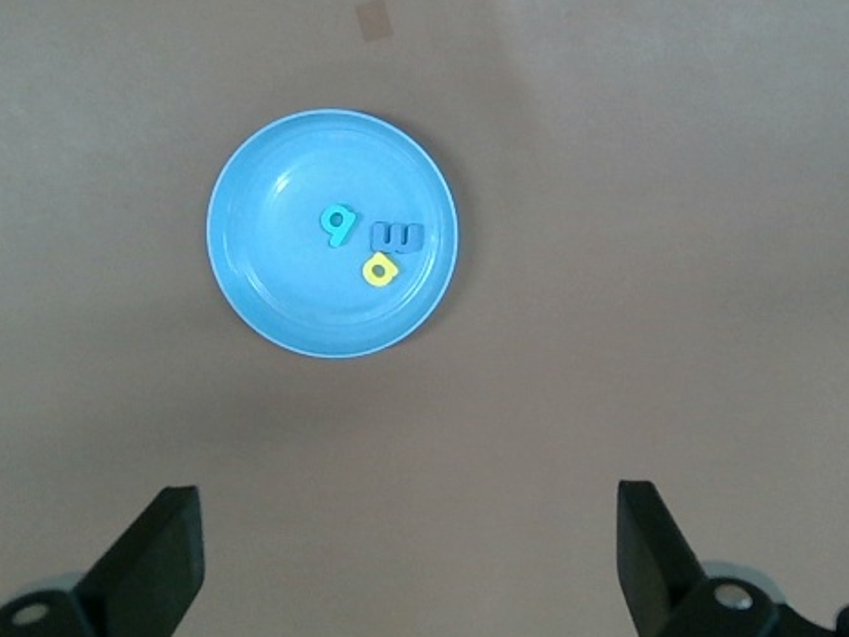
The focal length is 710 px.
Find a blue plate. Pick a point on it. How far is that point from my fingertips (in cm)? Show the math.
Where the fingertips would meet: at (413, 497), depth ≈ 16.4 cm
Blue plate: at (278, 289), depth ≈ 57.6 cm
Ahead = object depth - fingertip depth = 57.6 - 16.4 = 41.2 cm
Right of the fingertips ≈ -13.6 cm
Down from the fingertips ≈ -1.4 cm
Distance = √(ahead² + right² + down²) = √(41.2² + (-13.6)² + (-1.4)²) = 43.4 cm
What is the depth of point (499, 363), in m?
0.592
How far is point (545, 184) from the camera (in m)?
0.572
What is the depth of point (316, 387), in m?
0.595
